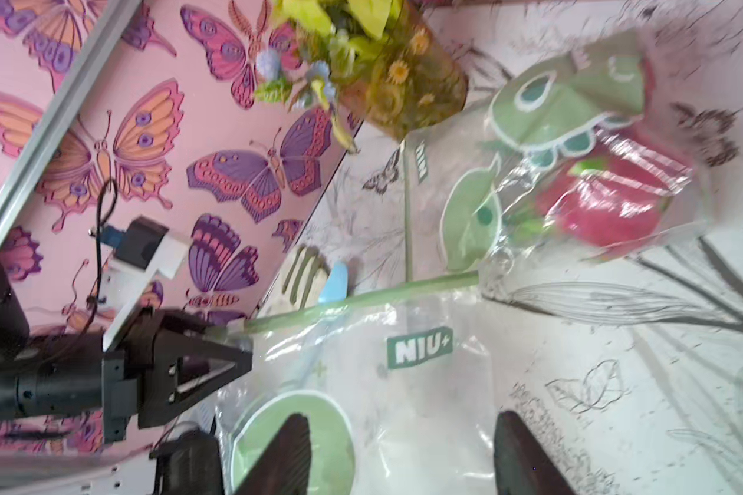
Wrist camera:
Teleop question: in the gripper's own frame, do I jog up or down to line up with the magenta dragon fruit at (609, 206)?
down
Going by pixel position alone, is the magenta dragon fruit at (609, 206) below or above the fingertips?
above
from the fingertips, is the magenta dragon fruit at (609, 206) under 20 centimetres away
no
